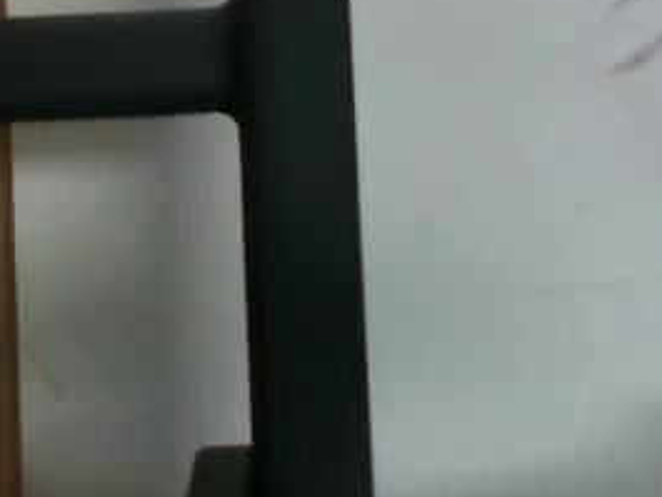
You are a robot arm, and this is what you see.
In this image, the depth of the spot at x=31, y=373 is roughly 25.0 cm.
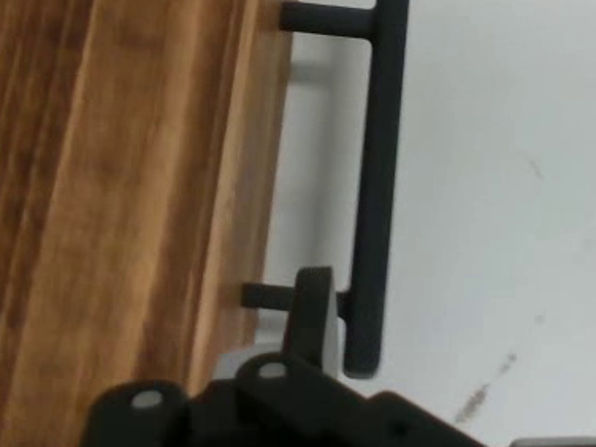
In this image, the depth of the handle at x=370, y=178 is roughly 38.0 cm.
